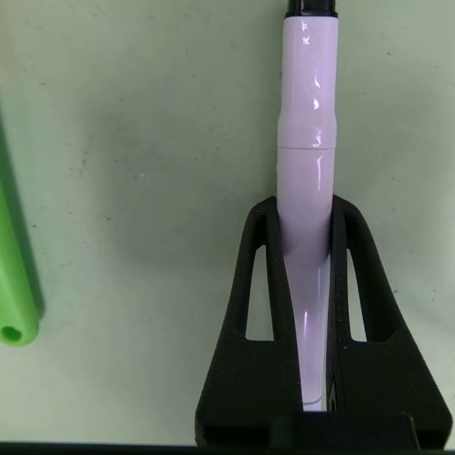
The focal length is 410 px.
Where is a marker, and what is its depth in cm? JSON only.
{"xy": [306, 124], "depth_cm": 13.5}
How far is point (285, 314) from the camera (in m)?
0.112
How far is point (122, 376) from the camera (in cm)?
14.5
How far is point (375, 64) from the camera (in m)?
0.116
